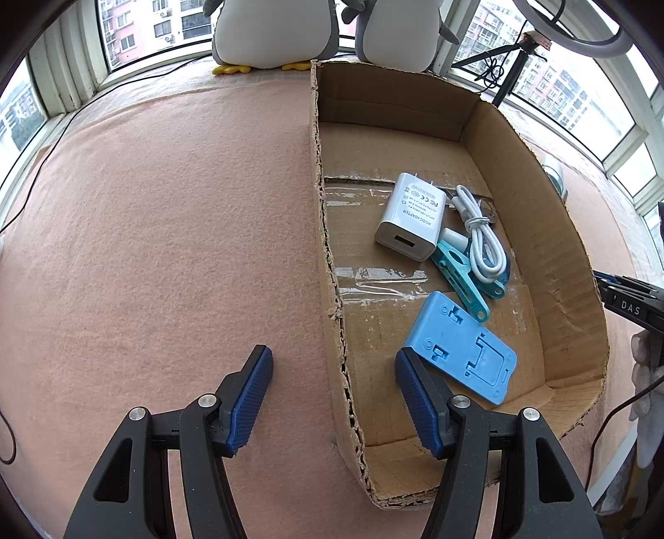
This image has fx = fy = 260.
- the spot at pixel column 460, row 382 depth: 11.6 cm
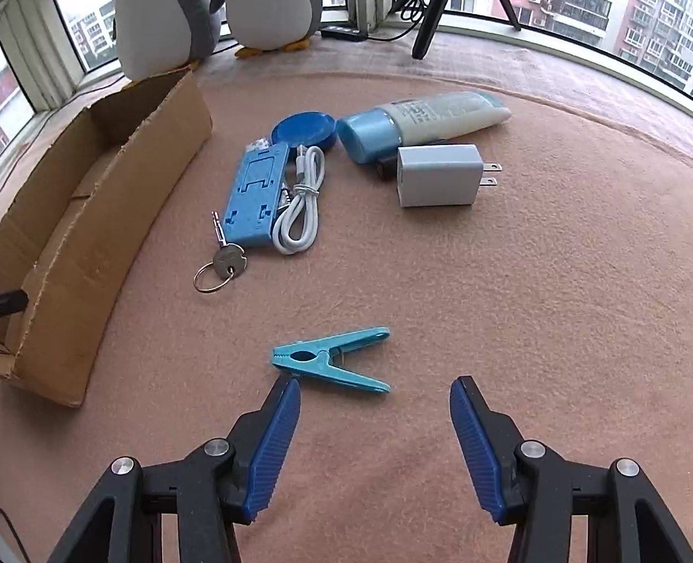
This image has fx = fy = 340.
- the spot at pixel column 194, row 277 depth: 19.1 cm
